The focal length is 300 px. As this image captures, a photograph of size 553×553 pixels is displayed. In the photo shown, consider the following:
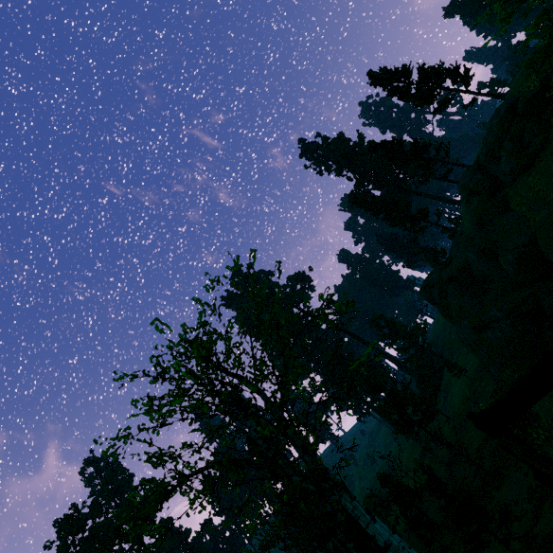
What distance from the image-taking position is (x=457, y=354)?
53.6 meters

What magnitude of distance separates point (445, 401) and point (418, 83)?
155 ft

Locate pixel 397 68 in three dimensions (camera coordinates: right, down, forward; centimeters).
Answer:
(1441, -2491, 3730)

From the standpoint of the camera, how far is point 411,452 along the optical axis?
201ft

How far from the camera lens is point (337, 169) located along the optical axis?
64.0 metres

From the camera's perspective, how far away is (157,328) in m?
11.3

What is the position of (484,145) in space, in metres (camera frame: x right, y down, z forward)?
(20.99, -13.26, 31.52)

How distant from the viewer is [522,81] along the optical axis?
2798 cm

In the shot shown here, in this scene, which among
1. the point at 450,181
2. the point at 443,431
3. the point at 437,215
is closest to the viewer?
the point at 437,215

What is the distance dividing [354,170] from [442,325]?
128 feet

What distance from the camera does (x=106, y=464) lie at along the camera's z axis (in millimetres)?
71339

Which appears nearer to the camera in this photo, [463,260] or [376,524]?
[376,524]

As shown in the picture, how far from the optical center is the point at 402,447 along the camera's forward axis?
6847 centimetres

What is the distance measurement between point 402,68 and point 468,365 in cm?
4180

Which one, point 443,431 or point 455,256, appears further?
point 443,431

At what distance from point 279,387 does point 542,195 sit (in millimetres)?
30416

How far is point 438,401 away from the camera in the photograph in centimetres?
5732

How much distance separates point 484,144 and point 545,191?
26.2ft

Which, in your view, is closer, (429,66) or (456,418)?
(429,66)

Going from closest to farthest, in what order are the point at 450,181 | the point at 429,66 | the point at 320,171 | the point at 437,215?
1. the point at 429,66
2. the point at 437,215
3. the point at 450,181
4. the point at 320,171

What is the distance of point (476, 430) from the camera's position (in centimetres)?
3005

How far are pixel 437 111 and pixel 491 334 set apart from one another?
2643 centimetres

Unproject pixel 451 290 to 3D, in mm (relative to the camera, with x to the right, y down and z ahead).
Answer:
(20751, 1669, 36602)
